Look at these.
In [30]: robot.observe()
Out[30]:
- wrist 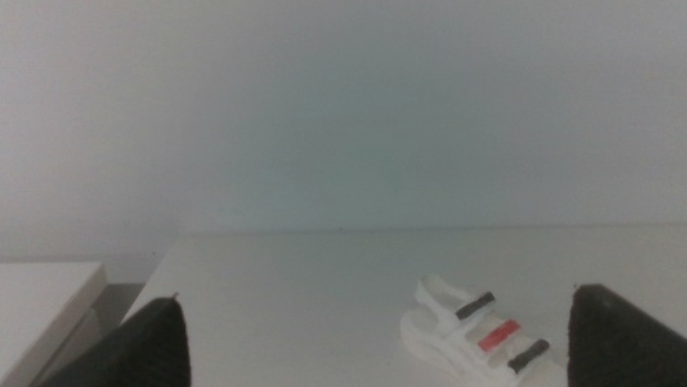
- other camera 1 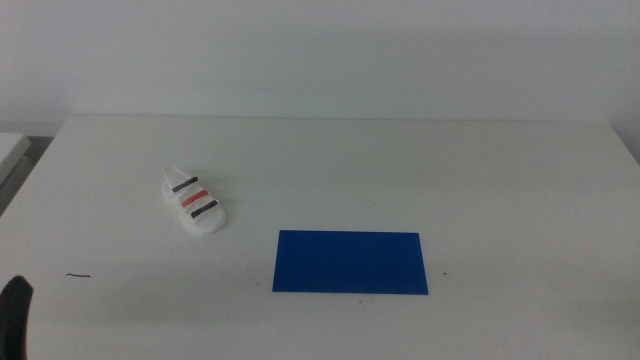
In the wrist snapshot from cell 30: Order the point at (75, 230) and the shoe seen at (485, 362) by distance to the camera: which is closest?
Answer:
the shoe seen at (485, 362)
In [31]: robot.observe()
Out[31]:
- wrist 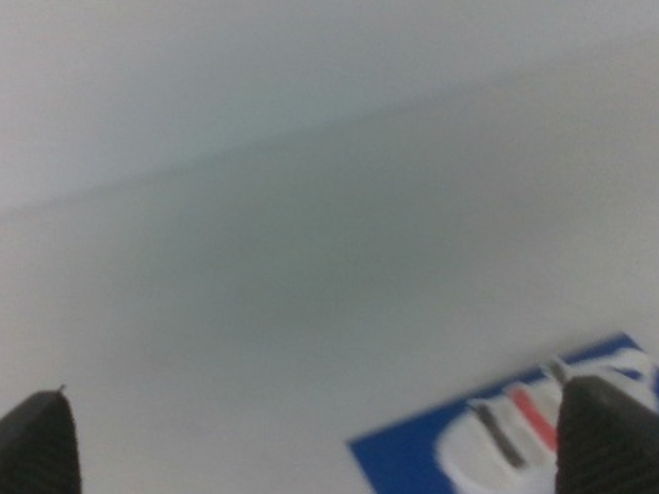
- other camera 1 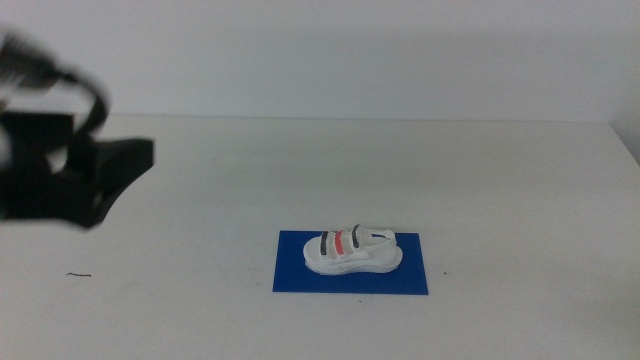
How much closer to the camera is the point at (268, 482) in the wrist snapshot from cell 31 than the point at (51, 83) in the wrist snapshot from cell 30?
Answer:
18.9 cm
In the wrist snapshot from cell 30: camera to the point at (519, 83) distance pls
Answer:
approx. 61.0 cm
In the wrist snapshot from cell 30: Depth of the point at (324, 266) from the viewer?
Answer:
approx. 60.5 cm
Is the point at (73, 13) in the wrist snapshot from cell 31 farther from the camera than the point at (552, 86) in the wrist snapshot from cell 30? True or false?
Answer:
false
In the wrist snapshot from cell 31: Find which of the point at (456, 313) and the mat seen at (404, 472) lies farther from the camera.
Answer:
the point at (456, 313)
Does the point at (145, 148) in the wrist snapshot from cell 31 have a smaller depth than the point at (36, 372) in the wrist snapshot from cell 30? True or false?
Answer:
false
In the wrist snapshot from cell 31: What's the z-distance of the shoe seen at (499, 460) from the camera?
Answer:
approx. 42.4 cm
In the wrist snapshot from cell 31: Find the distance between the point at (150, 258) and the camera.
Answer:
approx. 56.7 cm
